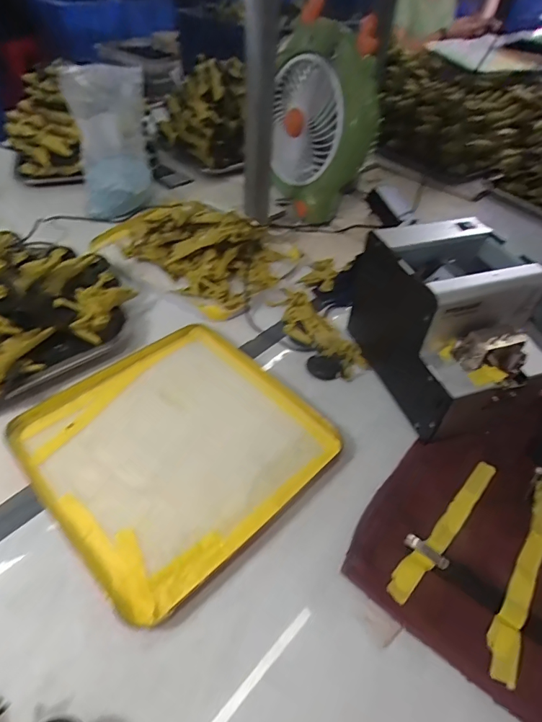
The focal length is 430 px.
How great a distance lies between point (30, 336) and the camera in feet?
1.414

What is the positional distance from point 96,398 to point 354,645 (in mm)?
326

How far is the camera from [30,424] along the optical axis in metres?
0.413

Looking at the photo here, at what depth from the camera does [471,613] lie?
31.8 cm

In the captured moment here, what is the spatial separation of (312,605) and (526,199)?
83.9cm

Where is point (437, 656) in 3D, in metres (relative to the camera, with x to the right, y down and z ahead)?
(0.119, 0.212, 0.308)

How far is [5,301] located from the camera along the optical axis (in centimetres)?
42.2

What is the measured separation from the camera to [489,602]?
0.325 metres

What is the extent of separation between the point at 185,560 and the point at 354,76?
0.628 metres

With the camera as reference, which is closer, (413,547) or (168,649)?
(168,649)

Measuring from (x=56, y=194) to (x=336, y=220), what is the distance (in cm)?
46.8

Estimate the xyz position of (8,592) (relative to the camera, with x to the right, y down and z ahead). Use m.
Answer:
(-0.191, 0.168, 0.311)

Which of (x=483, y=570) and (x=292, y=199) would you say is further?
(x=292, y=199)

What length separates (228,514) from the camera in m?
0.367

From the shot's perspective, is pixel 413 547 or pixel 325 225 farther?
pixel 325 225

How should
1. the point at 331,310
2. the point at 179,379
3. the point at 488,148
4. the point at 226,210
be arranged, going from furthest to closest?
the point at 488,148 → the point at 226,210 → the point at 331,310 → the point at 179,379

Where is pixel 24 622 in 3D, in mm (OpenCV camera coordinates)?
(-174, 185, 302)

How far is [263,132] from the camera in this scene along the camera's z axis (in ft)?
1.885

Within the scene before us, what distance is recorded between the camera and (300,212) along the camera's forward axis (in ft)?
2.403

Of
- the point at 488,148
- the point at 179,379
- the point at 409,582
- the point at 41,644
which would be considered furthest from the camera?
the point at 488,148

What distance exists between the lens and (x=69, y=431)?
417 millimetres

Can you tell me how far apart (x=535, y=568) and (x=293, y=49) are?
0.729m

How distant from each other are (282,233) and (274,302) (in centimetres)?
15.9
